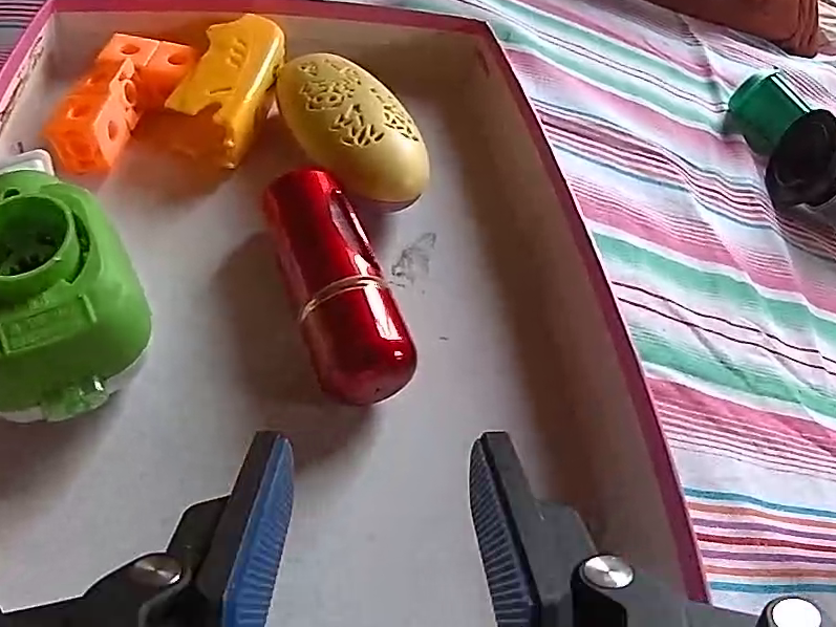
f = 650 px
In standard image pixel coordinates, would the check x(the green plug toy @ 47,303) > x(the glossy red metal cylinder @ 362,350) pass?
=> no
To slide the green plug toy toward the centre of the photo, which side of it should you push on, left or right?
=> left
